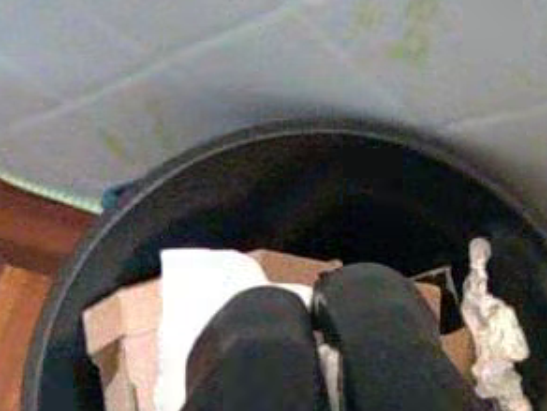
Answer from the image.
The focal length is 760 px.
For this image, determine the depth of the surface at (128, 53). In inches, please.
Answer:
around 16.2 in
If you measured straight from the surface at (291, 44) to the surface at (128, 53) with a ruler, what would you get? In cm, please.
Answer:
around 10.2 cm
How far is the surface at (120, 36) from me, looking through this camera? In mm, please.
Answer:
around 396 mm
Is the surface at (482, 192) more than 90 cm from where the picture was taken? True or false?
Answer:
false
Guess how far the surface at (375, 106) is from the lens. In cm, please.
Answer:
around 38.5 cm
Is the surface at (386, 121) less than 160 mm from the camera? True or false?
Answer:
false
